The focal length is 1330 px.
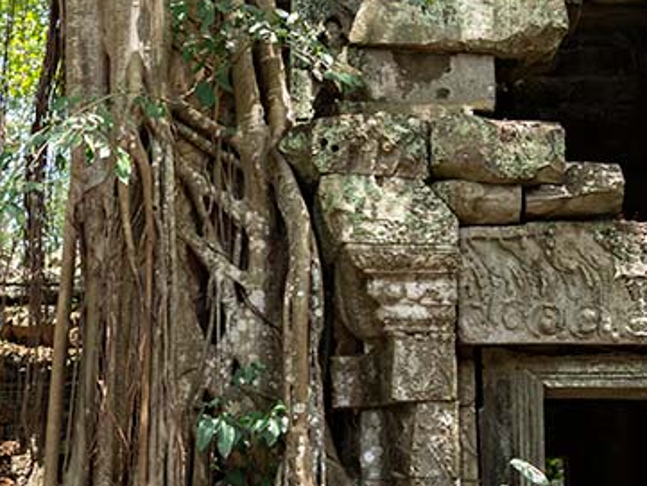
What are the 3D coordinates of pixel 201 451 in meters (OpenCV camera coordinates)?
(-0.42, 0.72, 4.61)

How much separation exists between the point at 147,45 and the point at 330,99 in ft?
2.96

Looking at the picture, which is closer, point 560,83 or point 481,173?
point 481,173

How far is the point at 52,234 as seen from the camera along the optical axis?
5790 mm

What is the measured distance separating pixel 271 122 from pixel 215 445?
1303 millimetres

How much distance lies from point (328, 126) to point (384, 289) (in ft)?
2.12

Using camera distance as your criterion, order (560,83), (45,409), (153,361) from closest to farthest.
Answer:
(153,361), (45,409), (560,83)

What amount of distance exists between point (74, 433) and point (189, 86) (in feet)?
4.57

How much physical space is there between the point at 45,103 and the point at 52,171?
0.70 m

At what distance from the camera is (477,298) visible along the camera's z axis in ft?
16.7

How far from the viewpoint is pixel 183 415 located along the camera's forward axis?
4648 mm

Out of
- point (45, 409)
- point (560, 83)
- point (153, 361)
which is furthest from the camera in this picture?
point (560, 83)

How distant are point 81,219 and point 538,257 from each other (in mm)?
1739

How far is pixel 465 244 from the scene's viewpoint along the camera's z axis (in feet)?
16.8

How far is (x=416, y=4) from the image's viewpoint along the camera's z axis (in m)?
5.31

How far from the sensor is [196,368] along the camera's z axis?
4.79 meters

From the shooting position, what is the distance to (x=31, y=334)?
5.53 m

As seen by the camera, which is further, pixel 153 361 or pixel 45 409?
pixel 45 409

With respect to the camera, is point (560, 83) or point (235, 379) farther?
point (560, 83)

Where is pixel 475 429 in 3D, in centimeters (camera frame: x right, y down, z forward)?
(58, 72, 517)

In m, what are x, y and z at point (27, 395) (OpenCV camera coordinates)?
(-1.21, 0.62, 5.39)

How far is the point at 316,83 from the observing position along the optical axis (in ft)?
17.7

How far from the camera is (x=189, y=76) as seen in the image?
5152 mm
